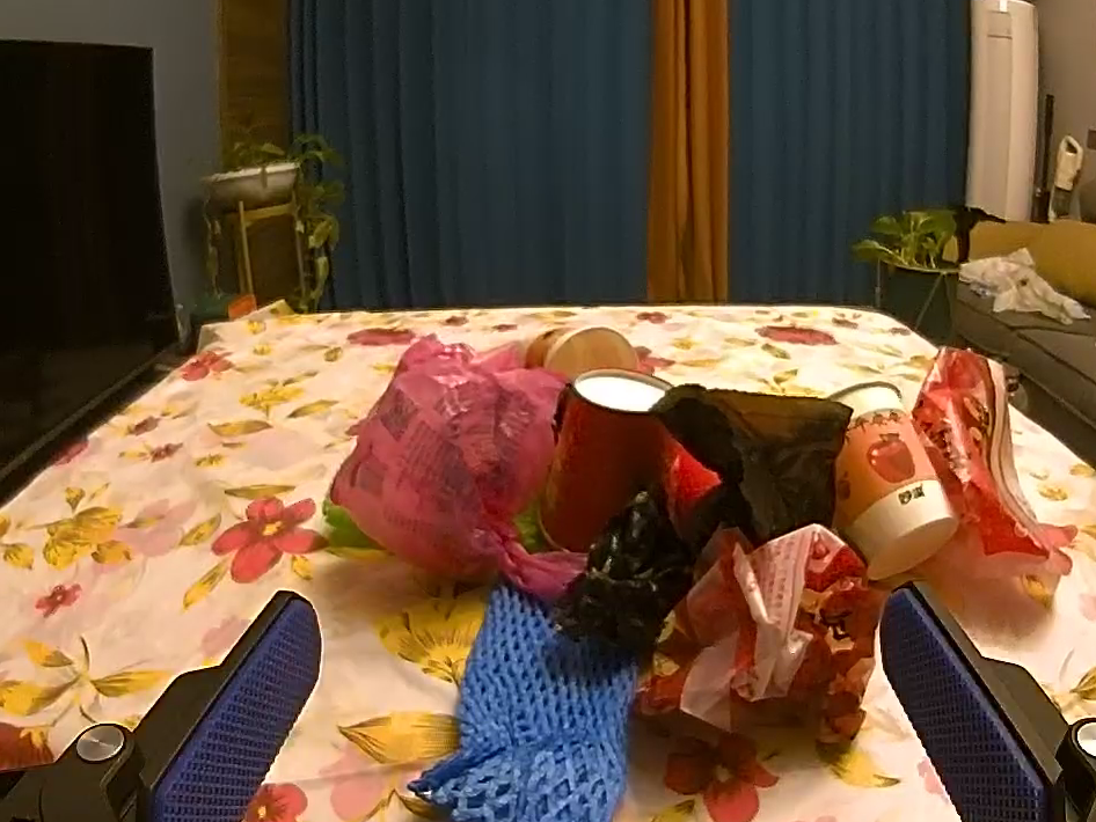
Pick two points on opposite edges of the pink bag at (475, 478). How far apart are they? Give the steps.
Physical size ~ 10.6 cm
Edge pixels: (429, 574), (530, 368)
Apparent size = sqrt((530 - 429)**2 + (574 - 368)**2) = 229 px
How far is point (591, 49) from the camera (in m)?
2.876
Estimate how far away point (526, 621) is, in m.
0.294
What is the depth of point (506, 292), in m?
3.243
